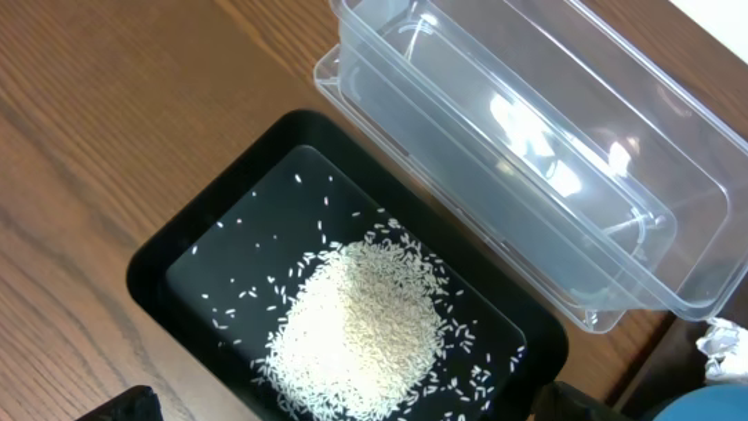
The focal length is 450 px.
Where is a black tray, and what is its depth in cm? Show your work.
Location: (184, 289)
Endpoints: (263, 419), (442, 221)
Apparent size = √((442 − 263)² + (419 − 221)²) = 267 px
Real size ≈ 20.0 cm
Distance = focal length × real size / apparent size = 450 × 20.0 / 267 = 33.7 cm
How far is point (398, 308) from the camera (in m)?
0.348
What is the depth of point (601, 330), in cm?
36.4
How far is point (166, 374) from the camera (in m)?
0.319
